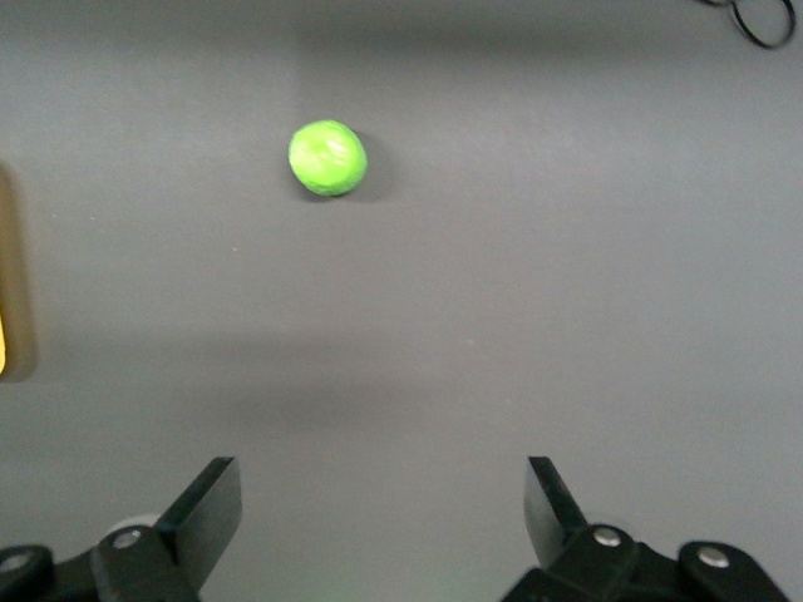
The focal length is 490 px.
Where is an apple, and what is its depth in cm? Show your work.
Pixel: (328, 158)
Opposite edges: (310, 123), (345, 193)
Size in the image = √((345 − 310)² + (193 − 123)²) = 78 px
Actual size ≈ 7.5 cm
Depth = focal length × actual size ÷ size in the image = 490 × 7.5 ÷ 78 = 47.1 cm
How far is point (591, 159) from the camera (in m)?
0.52
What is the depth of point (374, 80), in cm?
50.8
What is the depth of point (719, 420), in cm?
58.3
